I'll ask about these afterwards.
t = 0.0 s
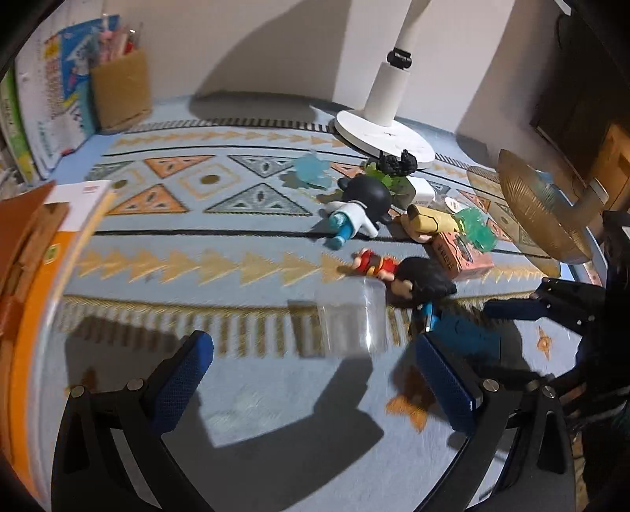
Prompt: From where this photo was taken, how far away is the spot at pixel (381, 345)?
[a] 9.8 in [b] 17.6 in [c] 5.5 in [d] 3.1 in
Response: [c]

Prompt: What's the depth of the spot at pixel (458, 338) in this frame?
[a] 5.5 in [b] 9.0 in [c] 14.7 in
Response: [a]

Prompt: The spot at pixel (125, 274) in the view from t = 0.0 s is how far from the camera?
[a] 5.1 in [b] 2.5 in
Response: [a]

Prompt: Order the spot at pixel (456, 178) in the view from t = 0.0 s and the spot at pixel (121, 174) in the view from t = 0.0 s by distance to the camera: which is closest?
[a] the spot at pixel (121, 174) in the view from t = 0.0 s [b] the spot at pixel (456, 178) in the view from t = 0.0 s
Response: [a]

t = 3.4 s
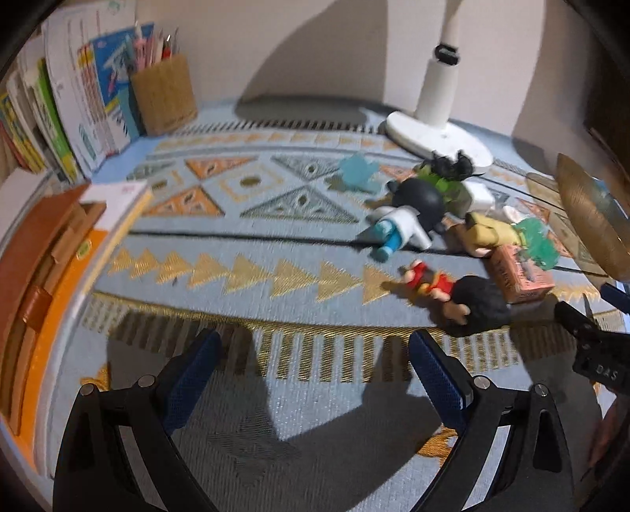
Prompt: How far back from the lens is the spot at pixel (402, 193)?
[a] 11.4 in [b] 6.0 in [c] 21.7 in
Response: [b]

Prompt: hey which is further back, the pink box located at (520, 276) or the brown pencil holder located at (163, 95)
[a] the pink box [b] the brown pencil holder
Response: [b]

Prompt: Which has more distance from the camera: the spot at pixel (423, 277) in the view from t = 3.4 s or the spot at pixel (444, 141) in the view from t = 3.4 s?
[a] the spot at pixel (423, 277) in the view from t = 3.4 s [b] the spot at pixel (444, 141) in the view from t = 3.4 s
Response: [b]

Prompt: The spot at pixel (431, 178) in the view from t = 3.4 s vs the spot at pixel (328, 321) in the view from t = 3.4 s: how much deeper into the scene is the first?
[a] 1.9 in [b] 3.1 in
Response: [a]

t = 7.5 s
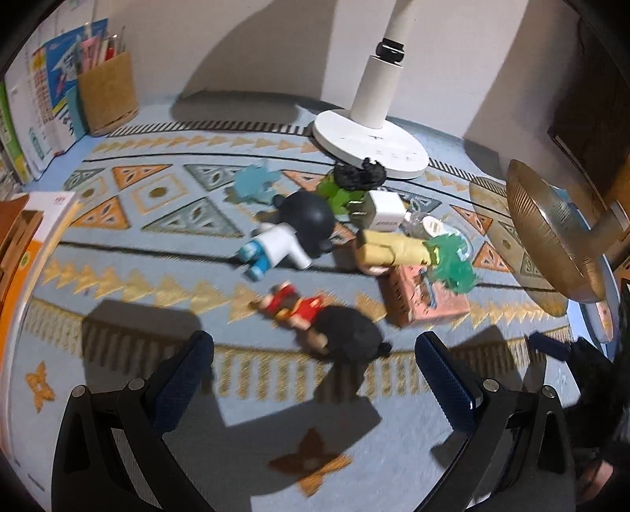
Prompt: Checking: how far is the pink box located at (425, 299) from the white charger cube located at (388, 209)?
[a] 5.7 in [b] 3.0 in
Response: [b]

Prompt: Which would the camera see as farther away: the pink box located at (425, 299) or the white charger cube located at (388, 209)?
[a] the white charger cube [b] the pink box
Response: [a]

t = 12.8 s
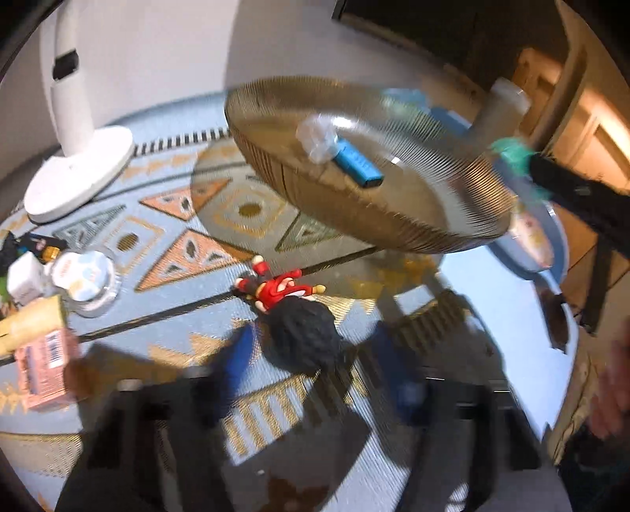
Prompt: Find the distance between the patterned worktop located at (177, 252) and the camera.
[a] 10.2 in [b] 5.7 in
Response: [b]

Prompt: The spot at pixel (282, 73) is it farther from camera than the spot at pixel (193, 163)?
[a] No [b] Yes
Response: [b]

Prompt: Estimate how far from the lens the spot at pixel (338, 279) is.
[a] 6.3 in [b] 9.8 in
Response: [a]

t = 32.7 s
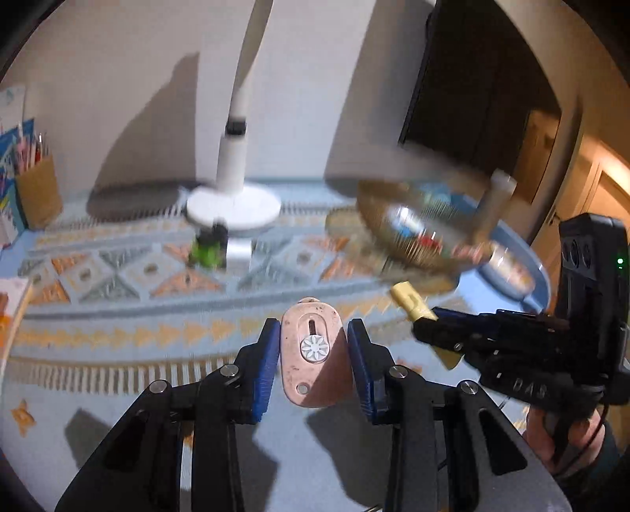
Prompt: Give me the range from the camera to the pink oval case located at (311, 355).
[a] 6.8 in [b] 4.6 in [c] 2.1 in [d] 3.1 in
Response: [b]

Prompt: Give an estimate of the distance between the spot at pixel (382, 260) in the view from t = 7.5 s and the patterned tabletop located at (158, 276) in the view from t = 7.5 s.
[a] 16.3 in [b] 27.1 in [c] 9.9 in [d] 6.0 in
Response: [d]

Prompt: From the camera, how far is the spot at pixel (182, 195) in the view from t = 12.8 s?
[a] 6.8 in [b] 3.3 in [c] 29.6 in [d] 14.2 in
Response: [a]

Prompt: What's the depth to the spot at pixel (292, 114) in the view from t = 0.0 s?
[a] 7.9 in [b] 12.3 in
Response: [b]

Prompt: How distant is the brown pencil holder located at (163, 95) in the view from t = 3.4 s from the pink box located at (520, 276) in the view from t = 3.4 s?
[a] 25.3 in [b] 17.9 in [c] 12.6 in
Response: [b]

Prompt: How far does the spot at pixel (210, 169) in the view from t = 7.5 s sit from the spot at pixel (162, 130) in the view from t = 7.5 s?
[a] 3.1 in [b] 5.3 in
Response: [b]

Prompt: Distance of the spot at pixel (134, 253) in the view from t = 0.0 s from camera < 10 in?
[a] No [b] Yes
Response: [b]

